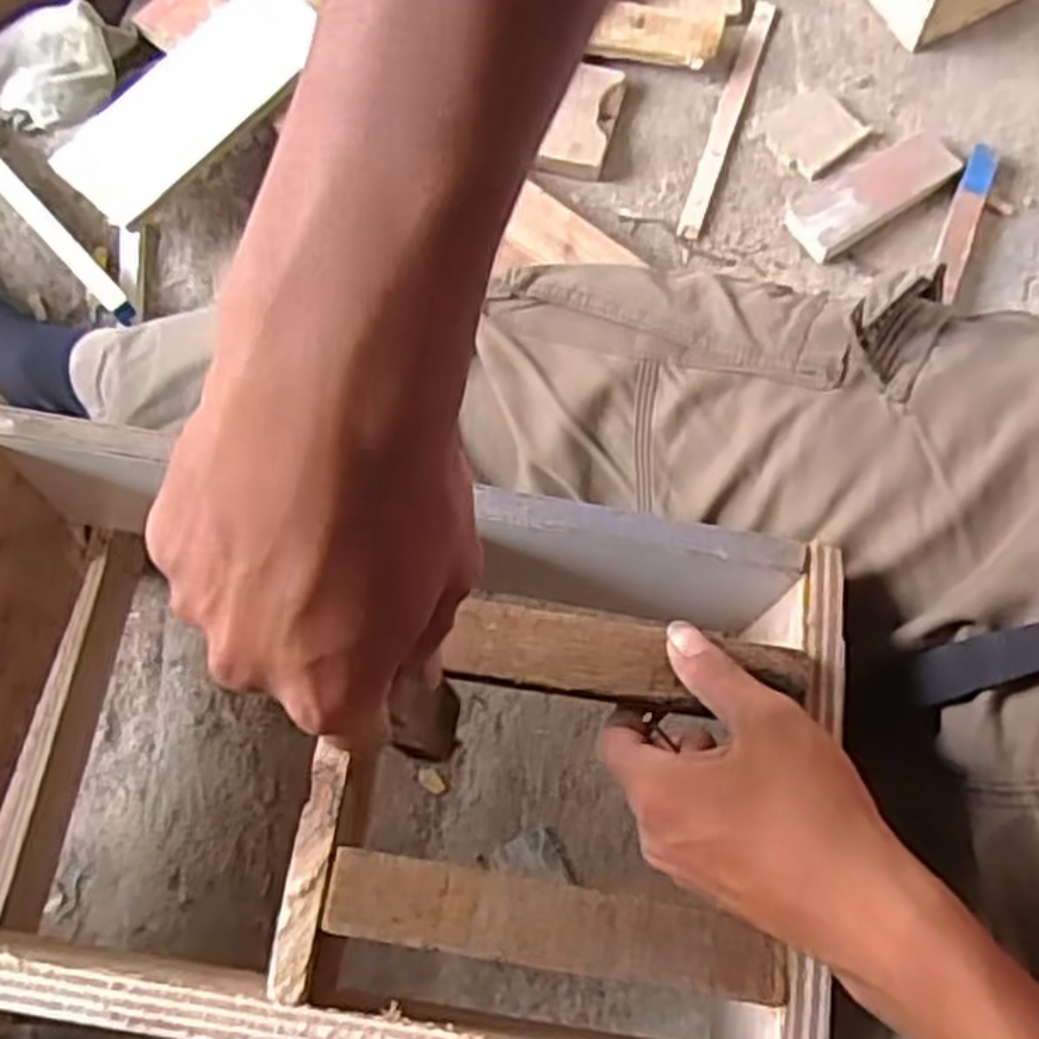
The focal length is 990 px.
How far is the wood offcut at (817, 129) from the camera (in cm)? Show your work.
Edges: (777, 166), (848, 108)
Physical span ~ 8.1 cm
Span in the image = sqrt((848 - 777)**2 + (166 - 108)**2) = 92 px
Distance = focal length * physical span / span in the image = 990 * 8.1 / 92 = 87.2 cm
